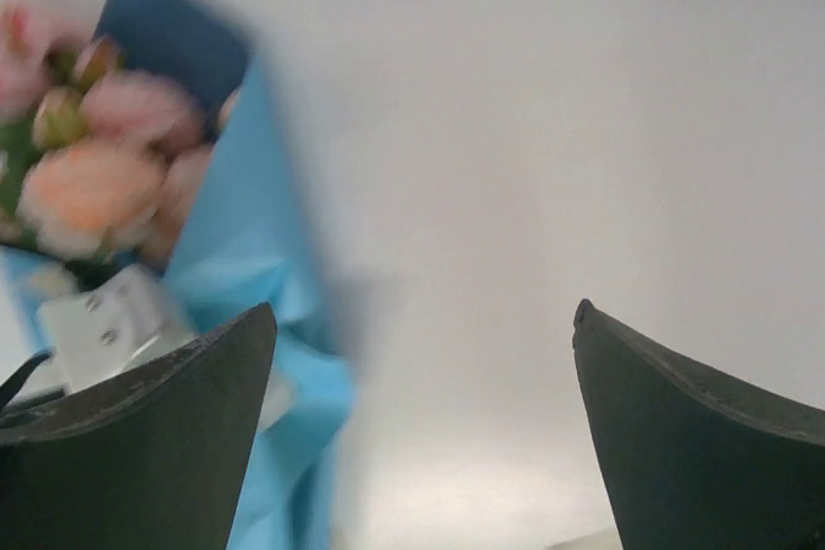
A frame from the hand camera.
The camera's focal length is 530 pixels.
How far is the flowers at (87, 145) in front of your fingers, counting only the direction they point (centimetres)? Number only. Don't guess: give "NOT_FOUND" if it isn't shown.
Answer:
16.6
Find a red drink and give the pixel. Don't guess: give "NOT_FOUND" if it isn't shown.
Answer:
NOT_FOUND
